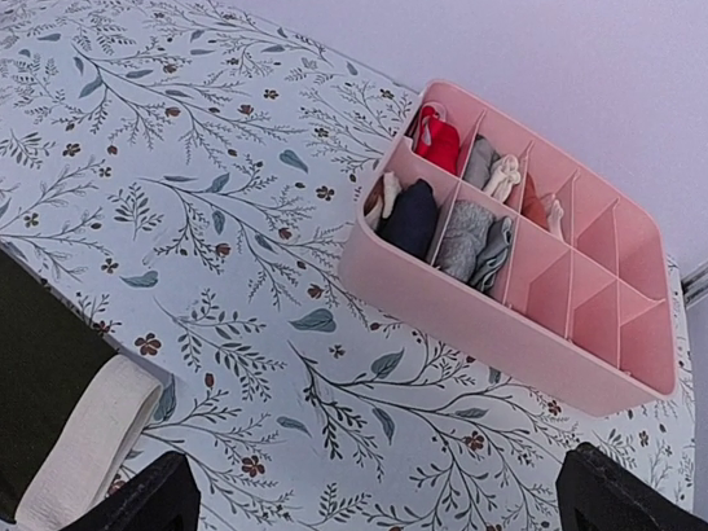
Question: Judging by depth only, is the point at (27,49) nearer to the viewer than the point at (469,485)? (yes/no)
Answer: no

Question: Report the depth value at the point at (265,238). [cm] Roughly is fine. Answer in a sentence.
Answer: The distance from the camera to the point at (265,238) is 35cm.

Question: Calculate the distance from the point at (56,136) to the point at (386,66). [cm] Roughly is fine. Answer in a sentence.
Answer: A straight line from the point at (56,136) to the point at (386,66) would be 40cm long.

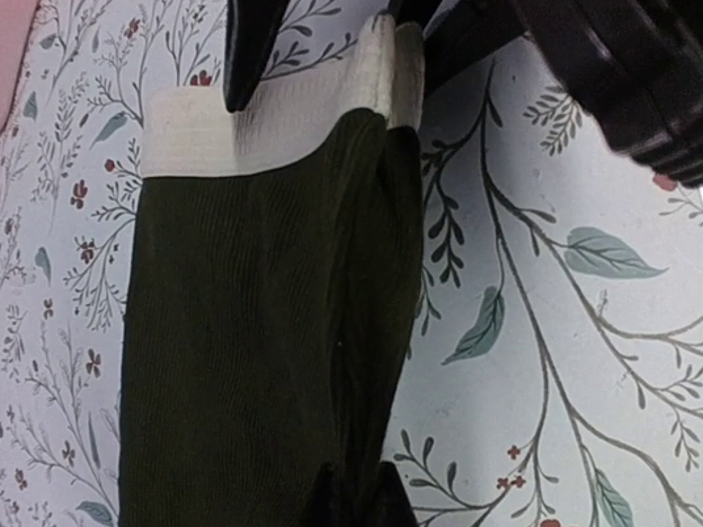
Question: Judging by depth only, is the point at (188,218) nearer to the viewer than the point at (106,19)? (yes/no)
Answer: yes

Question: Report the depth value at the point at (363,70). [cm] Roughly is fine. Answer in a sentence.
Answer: The distance from the camera to the point at (363,70) is 11cm.

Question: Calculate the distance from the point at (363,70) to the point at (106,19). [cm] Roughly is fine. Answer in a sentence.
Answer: A straight line from the point at (363,70) to the point at (106,19) would be 24cm long.

